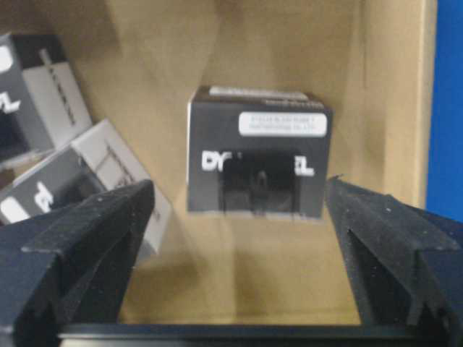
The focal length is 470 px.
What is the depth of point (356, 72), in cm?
23.4
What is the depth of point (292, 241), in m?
0.260
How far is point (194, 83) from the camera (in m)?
0.235
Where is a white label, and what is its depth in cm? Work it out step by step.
Location: (283, 124)
Edges: (239, 123), (326, 125)
Size in the image = √((326 − 239)² + (125 − 123)²) = 87 px
Actual size ≈ 3.5 cm
Distance from the camera = focal length × actual size / size in the image = 470 × 3.5 / 87 = 18.9 cm
